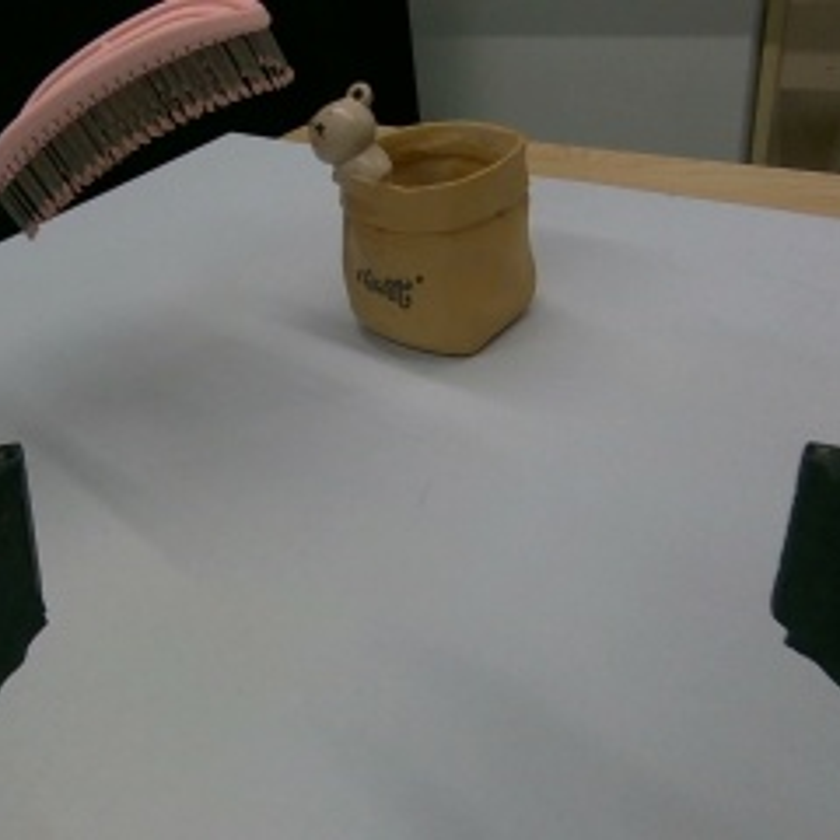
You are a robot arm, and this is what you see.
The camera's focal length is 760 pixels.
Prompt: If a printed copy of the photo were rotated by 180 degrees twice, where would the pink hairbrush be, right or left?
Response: left

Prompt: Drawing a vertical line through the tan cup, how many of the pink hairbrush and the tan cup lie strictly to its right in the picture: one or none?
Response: none

